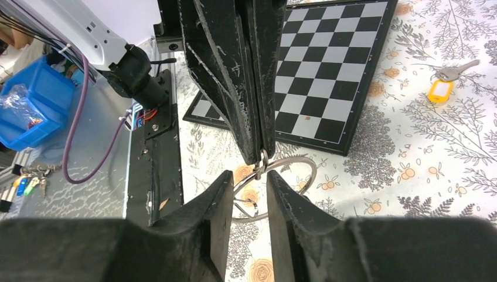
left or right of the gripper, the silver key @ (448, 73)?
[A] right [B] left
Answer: A
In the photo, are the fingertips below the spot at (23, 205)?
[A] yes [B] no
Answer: B
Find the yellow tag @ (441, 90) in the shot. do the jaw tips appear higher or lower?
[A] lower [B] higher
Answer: A
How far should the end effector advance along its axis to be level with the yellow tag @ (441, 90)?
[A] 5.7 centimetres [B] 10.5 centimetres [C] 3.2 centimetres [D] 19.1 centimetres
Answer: D
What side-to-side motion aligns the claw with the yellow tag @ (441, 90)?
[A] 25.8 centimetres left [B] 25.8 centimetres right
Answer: B
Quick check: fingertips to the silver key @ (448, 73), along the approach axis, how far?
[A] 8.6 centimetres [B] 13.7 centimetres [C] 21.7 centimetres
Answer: C
